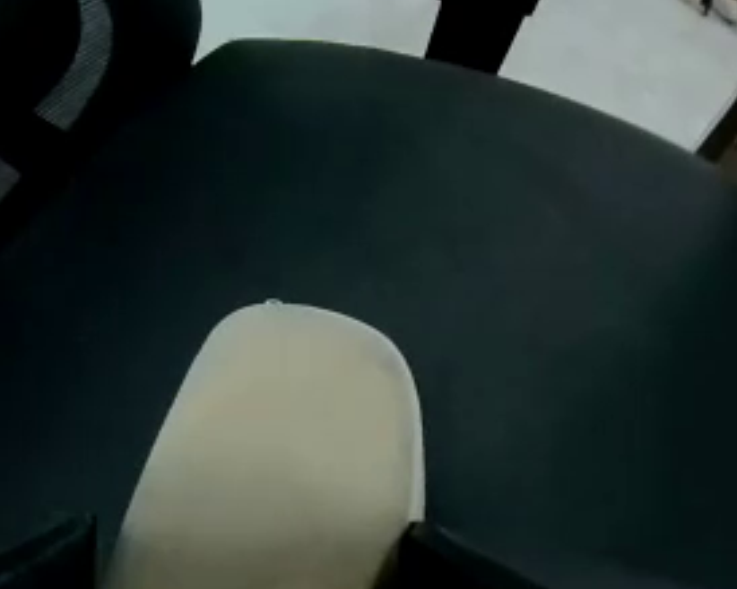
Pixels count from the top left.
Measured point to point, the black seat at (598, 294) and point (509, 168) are 6.9 centimeters apart.
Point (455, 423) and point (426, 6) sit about 155.5 centimeters from each other.
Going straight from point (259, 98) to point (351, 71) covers 5.8 centimeters.
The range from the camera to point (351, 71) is 23.5 centimeters.
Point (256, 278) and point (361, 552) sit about 11.9 centimeters from each other.
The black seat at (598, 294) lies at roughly 15.4 centimeters from the camera.
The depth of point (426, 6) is 128.6 centimeters.
